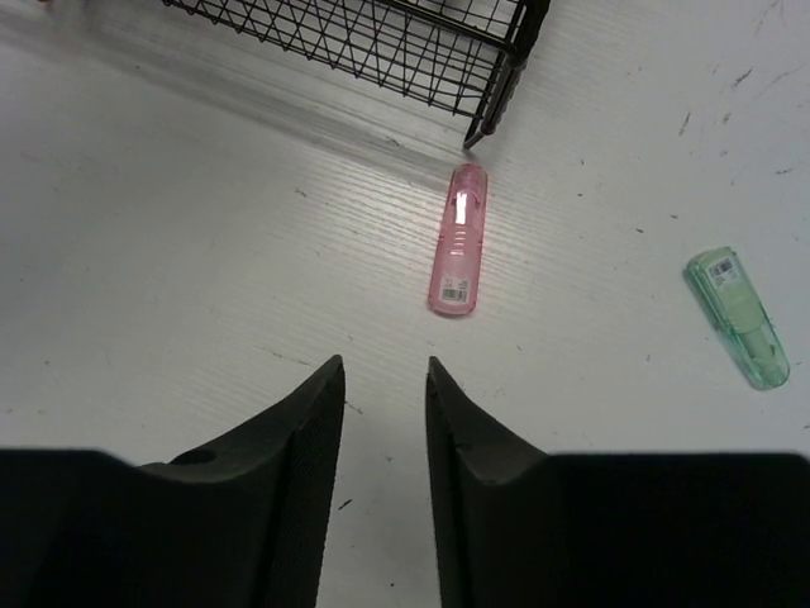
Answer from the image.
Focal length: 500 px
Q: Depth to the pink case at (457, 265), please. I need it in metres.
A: About 0.27 metres.
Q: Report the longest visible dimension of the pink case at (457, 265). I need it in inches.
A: It comes to about 3 inches.
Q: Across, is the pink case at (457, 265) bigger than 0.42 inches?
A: Yes
